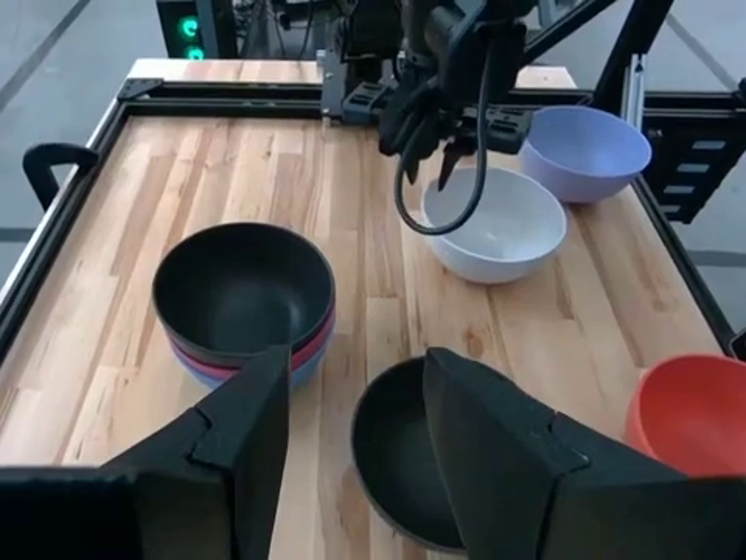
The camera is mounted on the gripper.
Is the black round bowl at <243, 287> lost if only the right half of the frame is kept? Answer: yes
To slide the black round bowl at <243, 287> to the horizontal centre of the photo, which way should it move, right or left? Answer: right
